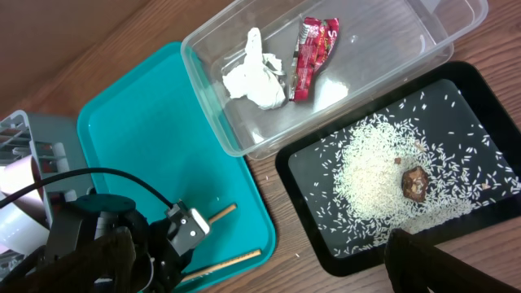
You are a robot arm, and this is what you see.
how far from the red wrapper at (319, 31) are the gripper tips right now
[millimetres] 358
Left or right: which way must the jaws travel to line up with the black tray at (461, 76)? right
Give the horizontal offset in the image from the fingertips to the white tissue at (250, 80). [millimetres] Count left as positive. 14
What's the forward offset of the black tray at (461, 76) from the fingertips along the tool axis, in millimetres? 267
Determine the axial distance between the fingertips and the white tissue at (250, 80). [millimetres] 326
